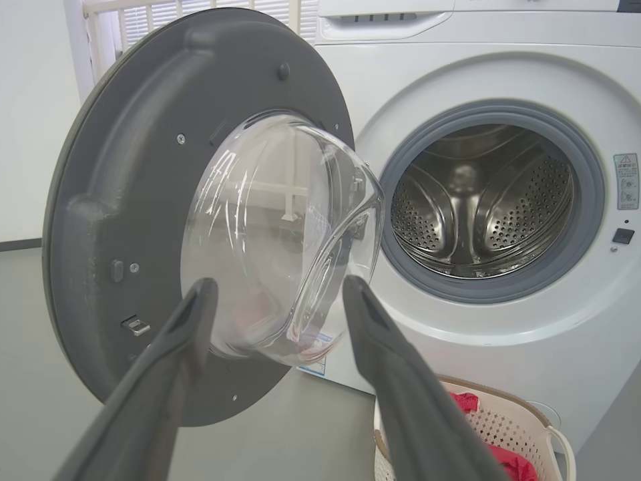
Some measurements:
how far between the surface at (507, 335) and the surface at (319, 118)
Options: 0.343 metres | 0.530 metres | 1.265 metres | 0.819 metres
0.530 metres
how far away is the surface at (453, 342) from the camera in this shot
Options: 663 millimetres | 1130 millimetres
663 millimetres
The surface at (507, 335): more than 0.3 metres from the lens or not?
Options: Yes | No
Yes
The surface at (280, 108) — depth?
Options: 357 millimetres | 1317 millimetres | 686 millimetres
357 millimetres
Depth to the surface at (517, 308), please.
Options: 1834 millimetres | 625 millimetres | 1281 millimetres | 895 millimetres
625 millimetres
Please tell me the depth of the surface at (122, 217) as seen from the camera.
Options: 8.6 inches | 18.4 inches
8.6 inches
